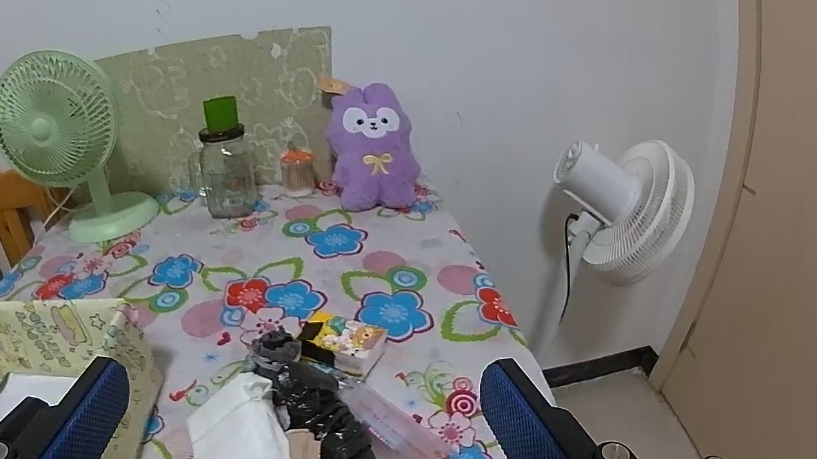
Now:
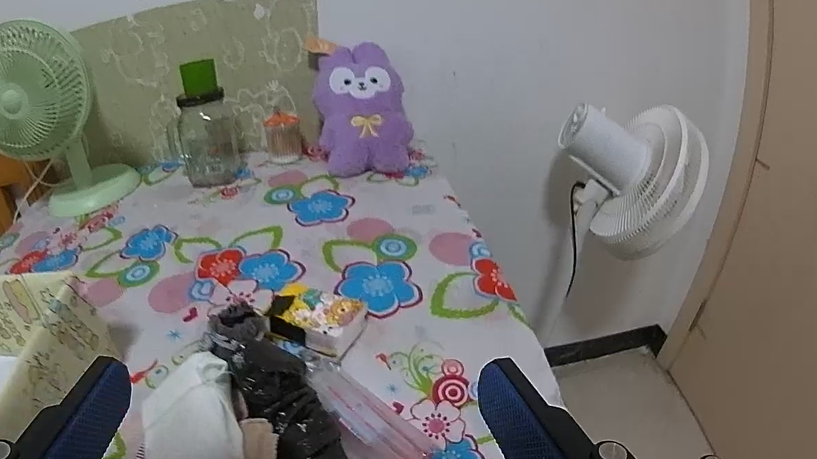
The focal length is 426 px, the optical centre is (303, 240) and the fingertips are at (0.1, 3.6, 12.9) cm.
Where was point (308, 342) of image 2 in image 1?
[337, 363]
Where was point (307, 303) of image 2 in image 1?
[335, 329]
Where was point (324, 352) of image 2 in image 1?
[351, 372]
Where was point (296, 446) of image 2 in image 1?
[335, 451]
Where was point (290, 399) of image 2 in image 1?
[328, 412]
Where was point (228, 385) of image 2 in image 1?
[271, 401]
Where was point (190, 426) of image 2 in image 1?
[240, 438]
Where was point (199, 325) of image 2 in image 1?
[234, 348]
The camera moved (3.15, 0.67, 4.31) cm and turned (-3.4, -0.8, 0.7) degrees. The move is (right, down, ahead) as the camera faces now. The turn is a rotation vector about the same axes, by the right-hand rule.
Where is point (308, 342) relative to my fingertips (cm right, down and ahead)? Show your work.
Match in image 1: (337, 363)
Lens distortion: small
With the camera's turn undone = (337, 363) rotated by (3.4, 0.8, -0.7) degrees = (344, 336)
Parallax in x = 344 - 308 = 36 px
Pixels from centre = 344 - 303 = 41 px
Depth = (focal length * move right - pixels from centre * move ahead) / parallax = (426 * 3.15 - 41 * 4.31) / 36 = (1341.9 - 176.71) / 36 = 1165.19 / 36 = 32.4 cm
Right of the camera = (x - centre x) * depth / focal length = (308 - 303) * 32.4 / 426 = 0.4 cm
Down from the camera = (y - centre y) * depth / focal length = (342 - 240) * 32.4 / 426 = 7.8 cm
From the fingertips = (right, down, depth) - fingertips = (0.4, 7.8, 32.4) - (0.1, 3.6, 12.9) = (0.3, 4.2, 19.5) cm
Between the fingers? no
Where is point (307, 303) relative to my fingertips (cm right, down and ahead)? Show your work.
Match in image 1: (335, 329)
Lens distortion: small
With the camera's turn undone = (335, 329) rotated by (3.4, 0.8, -0.7) degrees = (342, 303)
Parallax in x = 342 - 307 = 35 px
Pixels from centre = 342 - 303 = 39 px
Depth = (focal length * move right - pixels from centre * move ahead) / parallax = (426 * 3.15 - 39 * 4.31) / 35 = (1341.9 - 168.09) / 35 = 1173.81 / 35 = 33.5 cm
Right of the camera = (x - centre x) * depth / focal length = (307 - 303) * 33.5 / 426 = 0.3 cm
Down from the camera = (y - centre y) * depth / focal length = (303 - 240) * 33.5 / 426 = 5.0 cm
From the fingertips = (right, down, depth) - fingertips = (0.3, 5.0, 33.5) - (0.1, 3.6, 12.9) = (0.2, 1.4, 20.6) cm
Between the fingers? no
